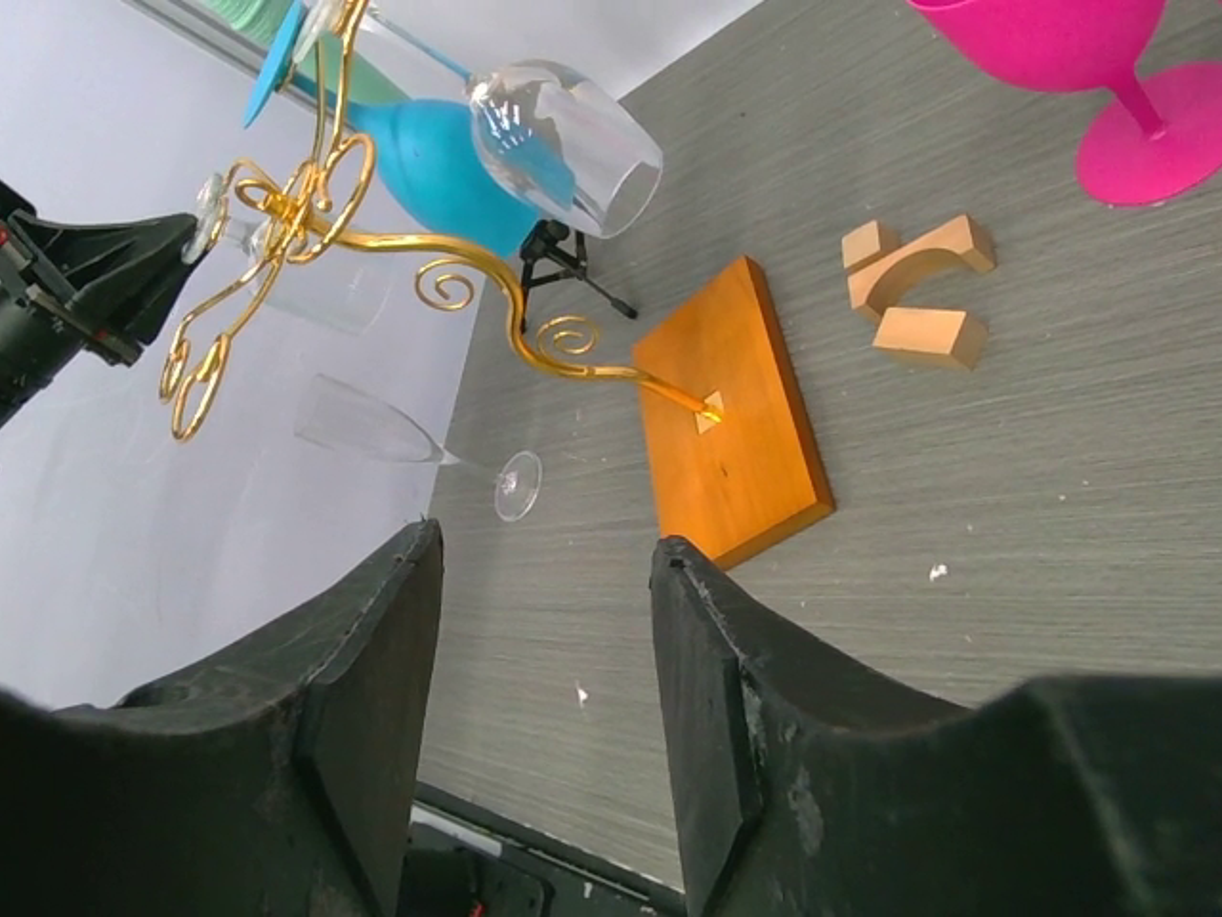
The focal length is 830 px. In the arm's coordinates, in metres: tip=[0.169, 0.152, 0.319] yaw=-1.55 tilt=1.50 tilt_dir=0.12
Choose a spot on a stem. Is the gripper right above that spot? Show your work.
Stem: at (1129, 94)
Going straight down, the gripper lands at: (1197, 778)
Error right in the image: about 0.090 m (measured in the arm's xy plane; from this camera angle, the point appears left of the landing spot)
Error up in the image: about 0.278 m
Image right, in the arm's axes = (cos(yaw), sin(yaw)) = (cos(-1.55), sin(-1.55)) = (0.021, -1.000)
Image up, in the arm's axes = (-sin(yaw), cos(yaw)) = (1.000, 0.021)
Move = error right * image right + error up * image up = 0.090 * (0.021, -1.000) + 0.278 * (1.000, 0.021) = (0.280, -0.084) m
Goal = tip + move = (0.169, 0.152) + (0.280, -0.084) = (0.449, 0.068) m
Length of the move = sqrt(0.280^2 + (-0.084)^2) = 0.292 m
Lined up (within 0.02 m)? 0.292 >= 0.02, so no
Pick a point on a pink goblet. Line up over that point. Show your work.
Pink goblet: at (1056, 46)
Going straight down, the gripper lands at: (1197, 778)
Error right in the image: about 0.082 m (measured in the arm's xy plane; from this camera angle, the point appears left of the landing spot)
Error up in the image: about 0.247 m
Image right, in the arm's axes = (cos(yaw), sin(yaw)) = (cos(-1.55), sin(-1.55)) = (0.021, -1.000)
Image up, in the arm's axes = (-sin(yaw), cos(yaw)) = (1.000, 0.021)
Move = error right * image right + error up * image up = 0.082 * (0.021, -1.000) + 0.247 * (1.000, 0.021) = (0.249, -0.077) m
Goal = tip + move = (0.169, 0.152) + (0.249, -0.077) = (0.418, 0.075) m
Length of the move = sqrt(0.249^2 + (-0.077)^2) = 0.261 m
Lined up before moving (within 0.02 m)? 0.261 >= 0.02, so no
